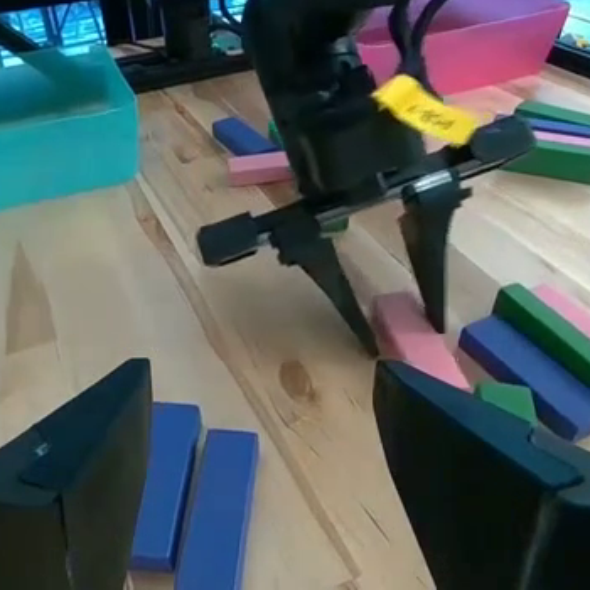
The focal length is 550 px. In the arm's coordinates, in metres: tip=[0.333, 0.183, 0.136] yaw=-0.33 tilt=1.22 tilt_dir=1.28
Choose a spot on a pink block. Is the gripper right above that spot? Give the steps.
Pink block: pixel (415, 341)
Where the gripper would land: below the image
Offset right in the image ≈ 0.078 m
Offset up in the image ≈ 0.133 m
Image right, in the arm's axes = (cos(yaw), sin(yaw)) = (cos(-0.33), sin(-0.33)) = (0.946, -0.324)
Image up, in the arm's axes = (-sin(yaw), cos(yaw)) = (0.324, 0.946)
Move = offset right × image right + offset up × image up = 0.078 × (0.946, -0.324) + 0.133 × (0.324, 0.946) = (0.117, 0.101) m
Goal = tip + move = (0.333, 0.183) + (0.117, 0.101) = (0.450, 0.284) m
Distance to move = √(0.117² + 0.101²) = 0.155 m
Lined up (within 0.02 m)? 0.155 ≥ 0.02, so no
